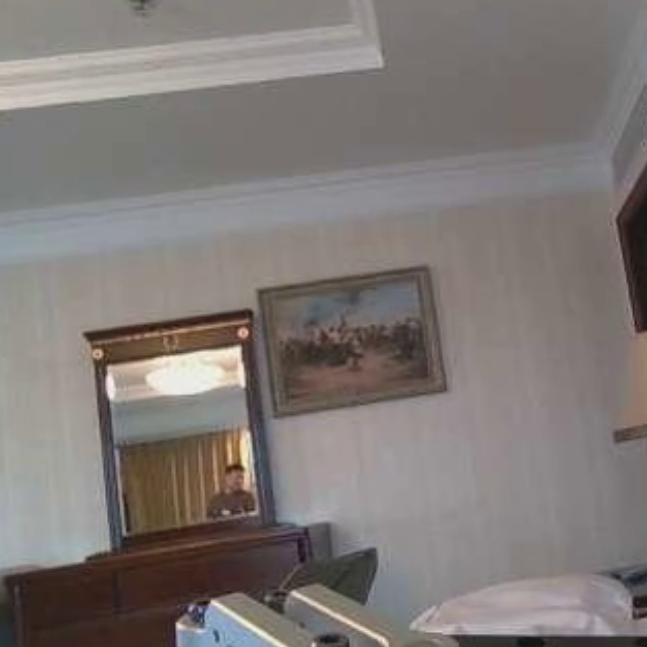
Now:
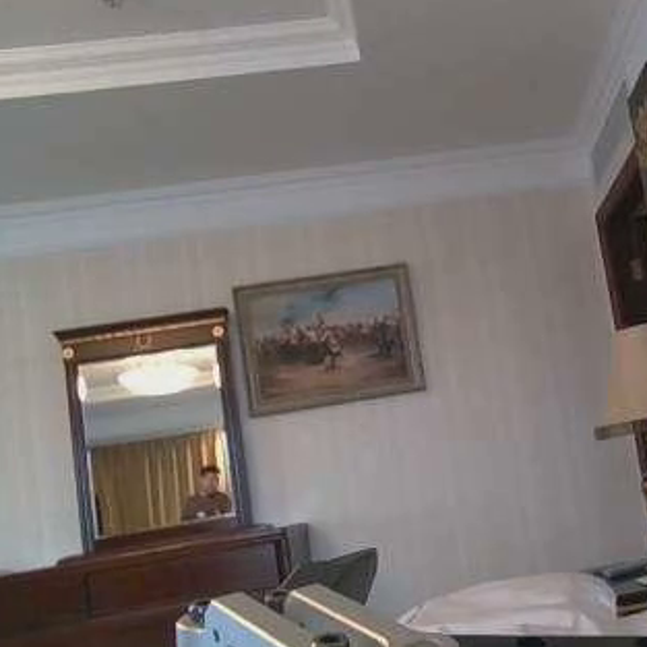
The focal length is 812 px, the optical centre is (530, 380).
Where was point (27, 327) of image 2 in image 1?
[59, 328]
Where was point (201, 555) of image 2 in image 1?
[226, 552]
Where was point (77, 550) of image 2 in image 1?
[105, 547]
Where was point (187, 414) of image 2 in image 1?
[213, 414]
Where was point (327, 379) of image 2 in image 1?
[349, 380]
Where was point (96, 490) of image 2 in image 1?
[124, 488]
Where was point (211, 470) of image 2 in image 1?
[236, 468]
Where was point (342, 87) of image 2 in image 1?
[365, 93]
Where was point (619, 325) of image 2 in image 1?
[638, 328]
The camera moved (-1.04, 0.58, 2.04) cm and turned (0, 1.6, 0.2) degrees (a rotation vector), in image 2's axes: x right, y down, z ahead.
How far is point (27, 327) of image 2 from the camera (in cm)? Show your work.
In image 1: (59, 328)
Lens distortion: small
Without the rotation = (59, 328) rotated by (0, -1.6, -0.2) degrees = (28, 329)
Parallax in y = 329 - 327 = 2 px, too small to triangulate
Depth: about 339.0 cm
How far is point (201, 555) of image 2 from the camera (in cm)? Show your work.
In image 1: (226, 552)
Lens distortion: small
Without the rotation = (226, 552) rotated by (0, -1.6, -0.2) degrees = (200, 555)
Parallax in x = 200 - 201 = -1 px, too small to triangulate
Depth: about 295.5 cm
